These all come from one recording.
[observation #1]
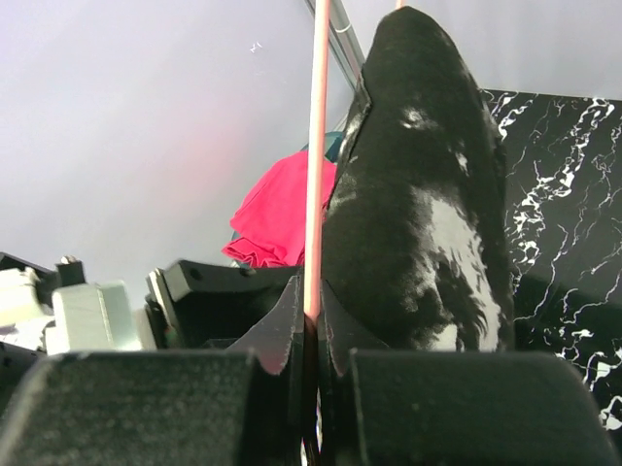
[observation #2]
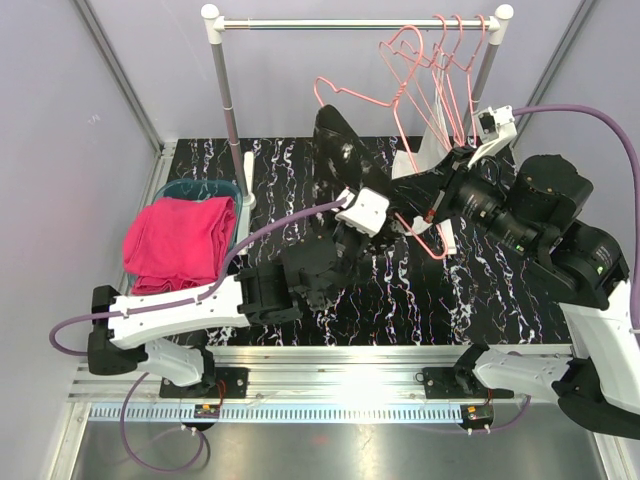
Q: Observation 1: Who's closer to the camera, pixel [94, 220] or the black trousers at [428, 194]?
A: the black trousers at [428, 194]
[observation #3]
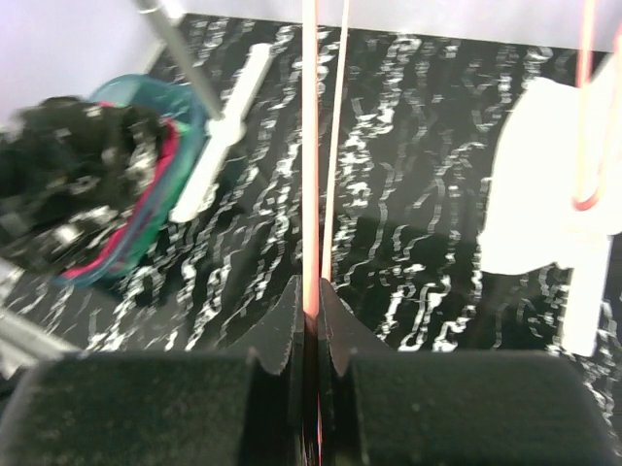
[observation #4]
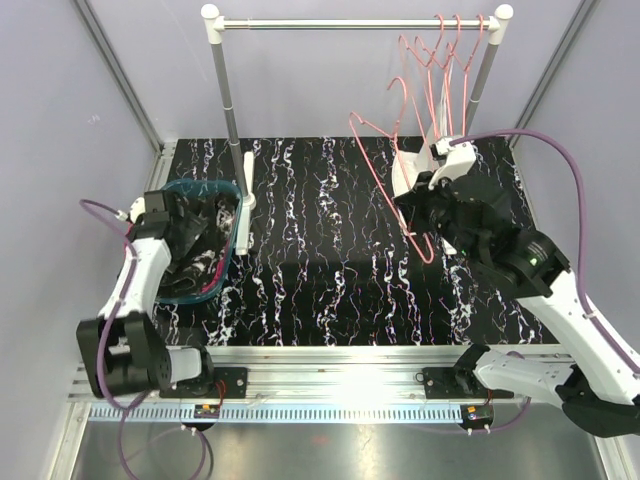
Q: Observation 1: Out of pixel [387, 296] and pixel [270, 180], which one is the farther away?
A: pixel [270, 180]
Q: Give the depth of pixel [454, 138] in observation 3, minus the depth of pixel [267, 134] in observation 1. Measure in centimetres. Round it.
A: -36 cm
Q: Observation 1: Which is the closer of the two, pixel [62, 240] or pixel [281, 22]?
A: pixel [62, 240]
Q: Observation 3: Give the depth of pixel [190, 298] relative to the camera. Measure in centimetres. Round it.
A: 58 cm
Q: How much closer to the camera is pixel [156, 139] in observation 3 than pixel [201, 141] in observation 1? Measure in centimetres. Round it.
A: 29 cm
